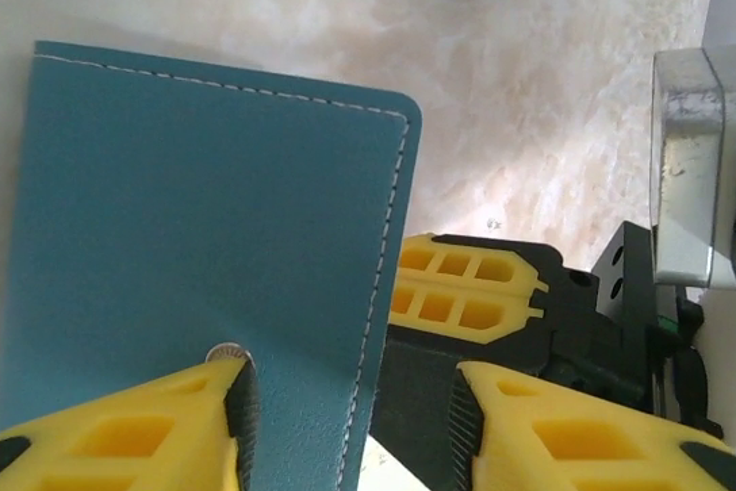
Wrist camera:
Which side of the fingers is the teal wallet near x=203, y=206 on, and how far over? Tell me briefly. About 1.1 in to the left, I think.
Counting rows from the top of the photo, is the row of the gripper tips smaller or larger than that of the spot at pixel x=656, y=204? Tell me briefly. The row number is larger for the gripper tips.
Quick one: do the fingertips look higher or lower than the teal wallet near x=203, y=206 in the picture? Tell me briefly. The fingertips are lower in the picture.
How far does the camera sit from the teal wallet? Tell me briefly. Roughly 3.8 in from the viewpoint.
